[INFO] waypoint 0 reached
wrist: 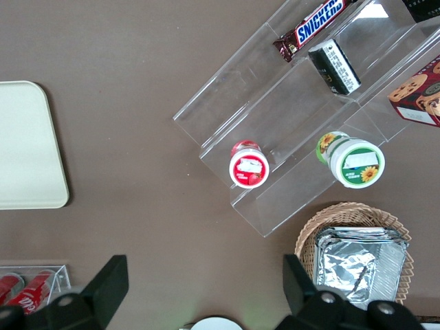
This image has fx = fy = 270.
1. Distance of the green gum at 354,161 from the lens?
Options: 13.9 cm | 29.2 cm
29.2 cm
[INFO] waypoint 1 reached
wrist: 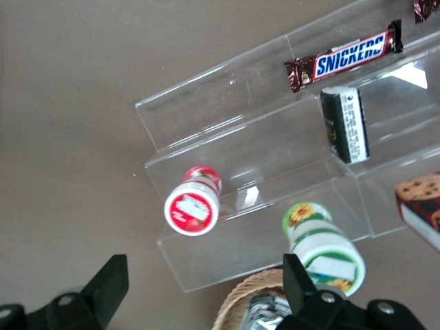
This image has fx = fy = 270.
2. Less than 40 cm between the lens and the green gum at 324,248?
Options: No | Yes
Yes
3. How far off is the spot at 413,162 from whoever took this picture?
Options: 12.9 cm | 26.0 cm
26.0 cm
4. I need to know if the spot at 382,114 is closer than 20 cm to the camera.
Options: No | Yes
No
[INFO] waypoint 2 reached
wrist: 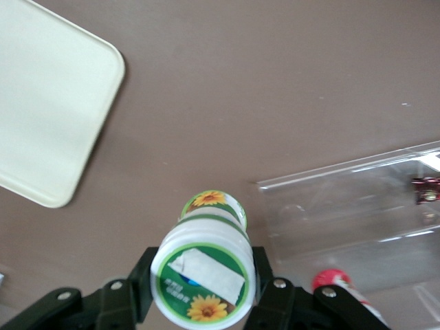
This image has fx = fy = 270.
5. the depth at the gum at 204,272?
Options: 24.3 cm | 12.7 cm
12.7 cm
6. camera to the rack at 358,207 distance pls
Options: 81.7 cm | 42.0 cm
42.0 cm
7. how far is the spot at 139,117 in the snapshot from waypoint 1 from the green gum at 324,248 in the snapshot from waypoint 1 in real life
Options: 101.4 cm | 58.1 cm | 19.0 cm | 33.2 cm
33.2 cm
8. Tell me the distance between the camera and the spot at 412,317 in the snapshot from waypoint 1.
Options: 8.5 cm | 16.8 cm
8.5 cm
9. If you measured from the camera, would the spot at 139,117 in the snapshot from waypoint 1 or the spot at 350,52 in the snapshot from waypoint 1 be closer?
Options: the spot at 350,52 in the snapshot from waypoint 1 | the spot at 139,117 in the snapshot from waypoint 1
the spot at 350,52 in the snapshot from waypoint 1
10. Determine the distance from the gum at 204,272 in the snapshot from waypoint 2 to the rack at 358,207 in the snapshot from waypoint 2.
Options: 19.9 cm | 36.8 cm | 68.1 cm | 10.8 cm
36.8 cm
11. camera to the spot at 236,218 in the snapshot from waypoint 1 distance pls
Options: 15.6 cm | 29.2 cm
29.2 cm
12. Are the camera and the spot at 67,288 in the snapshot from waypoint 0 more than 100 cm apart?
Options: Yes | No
No
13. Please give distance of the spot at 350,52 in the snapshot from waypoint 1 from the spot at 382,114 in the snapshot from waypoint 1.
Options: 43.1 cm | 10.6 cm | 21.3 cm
10.6 cm
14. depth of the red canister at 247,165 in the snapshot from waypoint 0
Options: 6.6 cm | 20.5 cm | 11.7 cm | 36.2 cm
36.2 cm
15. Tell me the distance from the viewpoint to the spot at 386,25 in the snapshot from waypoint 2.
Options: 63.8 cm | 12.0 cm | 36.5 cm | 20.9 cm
36.5 cm
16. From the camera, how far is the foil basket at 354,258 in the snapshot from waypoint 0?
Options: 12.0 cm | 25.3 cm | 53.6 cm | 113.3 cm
53.6 cm
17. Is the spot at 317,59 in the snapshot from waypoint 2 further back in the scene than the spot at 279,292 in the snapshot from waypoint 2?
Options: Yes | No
Yes
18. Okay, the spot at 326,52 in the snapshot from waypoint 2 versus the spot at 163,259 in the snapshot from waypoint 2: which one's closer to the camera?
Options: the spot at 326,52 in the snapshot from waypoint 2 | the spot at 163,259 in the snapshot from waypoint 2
the spot at 163,259 in the snapshot from waypoint 2
